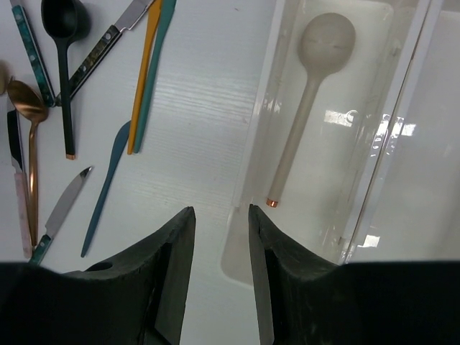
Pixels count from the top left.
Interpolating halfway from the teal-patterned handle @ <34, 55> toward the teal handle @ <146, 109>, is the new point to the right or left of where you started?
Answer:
right
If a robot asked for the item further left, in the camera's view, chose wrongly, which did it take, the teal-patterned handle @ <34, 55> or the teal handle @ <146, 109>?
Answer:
the teal handle
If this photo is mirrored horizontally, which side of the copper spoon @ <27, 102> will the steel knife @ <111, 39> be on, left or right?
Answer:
left
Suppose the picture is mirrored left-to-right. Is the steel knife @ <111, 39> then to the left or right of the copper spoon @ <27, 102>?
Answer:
left
